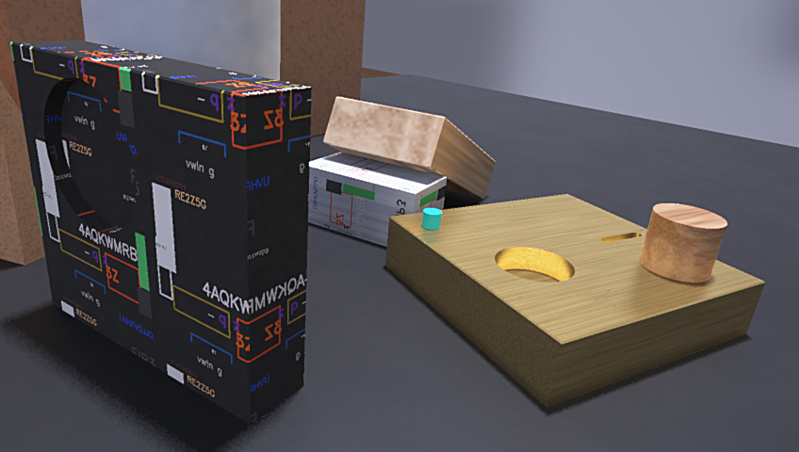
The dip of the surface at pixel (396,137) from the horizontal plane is 65 degrees.
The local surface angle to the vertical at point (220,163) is 0 degrees.
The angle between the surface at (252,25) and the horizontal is 90 degrees.
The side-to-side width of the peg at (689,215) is 1 inch.
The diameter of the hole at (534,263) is 1 inch.
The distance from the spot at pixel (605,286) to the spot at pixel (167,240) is 5 inches.
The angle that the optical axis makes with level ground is 22 degrees.
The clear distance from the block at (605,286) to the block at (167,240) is 2 inches.
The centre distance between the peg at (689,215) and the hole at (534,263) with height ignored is 2 inches.
